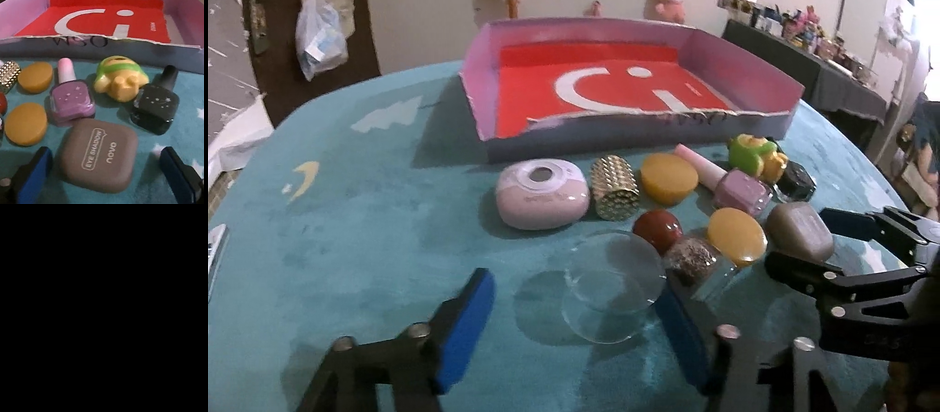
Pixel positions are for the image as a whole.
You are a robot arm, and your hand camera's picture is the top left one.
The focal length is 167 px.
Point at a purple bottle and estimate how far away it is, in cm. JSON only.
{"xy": [72, 104], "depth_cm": 12.7}
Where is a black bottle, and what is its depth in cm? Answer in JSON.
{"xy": [155, 106], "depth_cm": 12.3}
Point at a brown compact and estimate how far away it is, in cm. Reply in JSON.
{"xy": [99, 158], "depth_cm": 10.0}
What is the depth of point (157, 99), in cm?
12.8
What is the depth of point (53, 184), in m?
0.10
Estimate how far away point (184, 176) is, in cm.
7.4
